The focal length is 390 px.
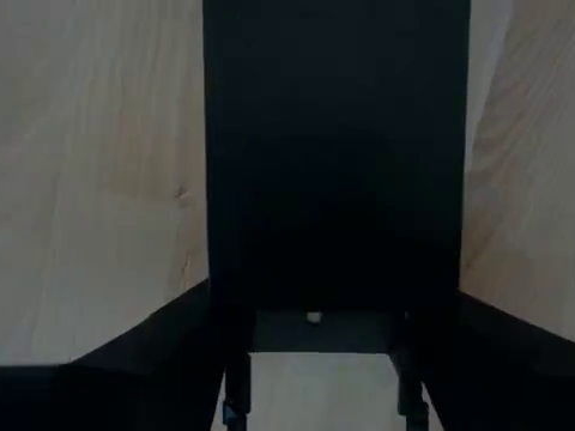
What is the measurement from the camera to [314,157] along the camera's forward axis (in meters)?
0.07

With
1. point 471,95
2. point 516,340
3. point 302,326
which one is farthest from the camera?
point 471,95

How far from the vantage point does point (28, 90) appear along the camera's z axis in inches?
4.93

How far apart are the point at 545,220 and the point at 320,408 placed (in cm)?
9.8

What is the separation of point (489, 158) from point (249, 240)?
9.1cm

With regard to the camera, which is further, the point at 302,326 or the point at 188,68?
the point at 188,68

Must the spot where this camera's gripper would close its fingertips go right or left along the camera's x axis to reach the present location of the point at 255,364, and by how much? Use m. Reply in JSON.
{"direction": "left", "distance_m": 0.020}

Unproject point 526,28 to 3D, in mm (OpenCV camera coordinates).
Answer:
(74, -58, 121)

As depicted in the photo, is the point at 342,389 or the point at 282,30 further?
the point at 342,389

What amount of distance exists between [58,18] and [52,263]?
8.1 centimetres

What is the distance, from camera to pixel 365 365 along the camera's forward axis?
0.14 meters

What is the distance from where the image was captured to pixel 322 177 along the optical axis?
0.07 metres

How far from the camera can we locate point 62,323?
0.13m

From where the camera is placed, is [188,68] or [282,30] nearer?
[282,30]

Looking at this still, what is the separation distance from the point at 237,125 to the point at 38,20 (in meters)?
0.10

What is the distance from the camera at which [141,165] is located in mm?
128

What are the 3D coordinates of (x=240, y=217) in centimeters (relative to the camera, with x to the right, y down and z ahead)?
(-0.9, 0.0, 7.2)

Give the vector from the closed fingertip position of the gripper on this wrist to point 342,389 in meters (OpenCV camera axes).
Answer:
(0.010, 0.041, 0.026)

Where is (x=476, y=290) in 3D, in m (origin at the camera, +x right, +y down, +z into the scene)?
(0.063, 0.025, 0.128)

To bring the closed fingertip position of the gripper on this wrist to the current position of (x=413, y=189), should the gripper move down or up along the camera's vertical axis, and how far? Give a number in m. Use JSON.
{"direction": "up", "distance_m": 0.025}

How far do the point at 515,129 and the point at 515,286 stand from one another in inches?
1.99

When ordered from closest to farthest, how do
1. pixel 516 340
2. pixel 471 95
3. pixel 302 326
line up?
pixel 516 340, pixel 302 326, pixel 471 95

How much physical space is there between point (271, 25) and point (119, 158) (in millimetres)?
80

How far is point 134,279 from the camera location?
13.2cm

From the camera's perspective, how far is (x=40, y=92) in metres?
0.12

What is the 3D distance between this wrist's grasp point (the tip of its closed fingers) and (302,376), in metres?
0.04

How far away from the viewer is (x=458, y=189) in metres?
0.07
